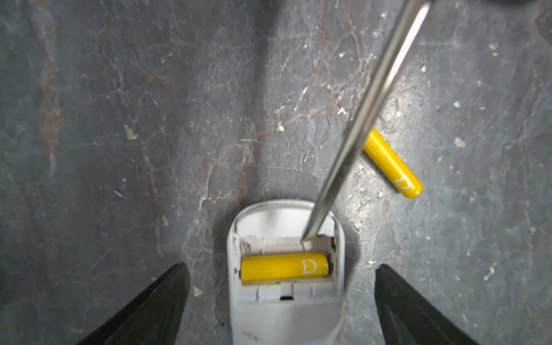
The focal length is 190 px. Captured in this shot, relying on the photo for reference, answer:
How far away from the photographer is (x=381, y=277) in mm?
89

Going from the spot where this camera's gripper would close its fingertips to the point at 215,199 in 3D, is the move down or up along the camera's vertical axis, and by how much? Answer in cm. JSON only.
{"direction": "up", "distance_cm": 3.4}

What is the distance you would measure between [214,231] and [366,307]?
0.097 meters

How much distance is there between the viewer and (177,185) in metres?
0.104

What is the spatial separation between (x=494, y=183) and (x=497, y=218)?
1.9cm

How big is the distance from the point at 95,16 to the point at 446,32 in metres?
0.177

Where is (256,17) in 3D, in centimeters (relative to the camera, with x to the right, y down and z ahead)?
(-1.2, -7.0, 9.7)

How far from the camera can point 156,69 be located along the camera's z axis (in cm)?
9.8

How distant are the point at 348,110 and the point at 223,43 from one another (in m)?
0.071

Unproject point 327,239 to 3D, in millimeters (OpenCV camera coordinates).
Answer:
(25, 36, 103)

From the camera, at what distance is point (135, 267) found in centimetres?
10.7

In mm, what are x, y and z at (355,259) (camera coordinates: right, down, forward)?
(43, 49, 110)

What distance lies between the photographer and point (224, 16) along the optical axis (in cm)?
9.6

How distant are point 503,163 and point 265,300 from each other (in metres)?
0.145

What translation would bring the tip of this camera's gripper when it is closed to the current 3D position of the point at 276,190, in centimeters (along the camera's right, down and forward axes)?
(-0.1, -3.9, 1.0)

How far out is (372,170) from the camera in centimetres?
10.5

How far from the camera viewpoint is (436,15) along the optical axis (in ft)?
0.323

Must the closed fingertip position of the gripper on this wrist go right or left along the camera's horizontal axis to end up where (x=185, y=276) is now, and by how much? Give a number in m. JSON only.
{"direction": "left", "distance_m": 0.046}

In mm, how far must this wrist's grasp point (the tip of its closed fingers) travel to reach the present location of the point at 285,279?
3

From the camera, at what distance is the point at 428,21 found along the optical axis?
0.099 metres

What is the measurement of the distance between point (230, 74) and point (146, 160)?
2.43 inches

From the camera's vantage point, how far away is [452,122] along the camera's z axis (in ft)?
0.341
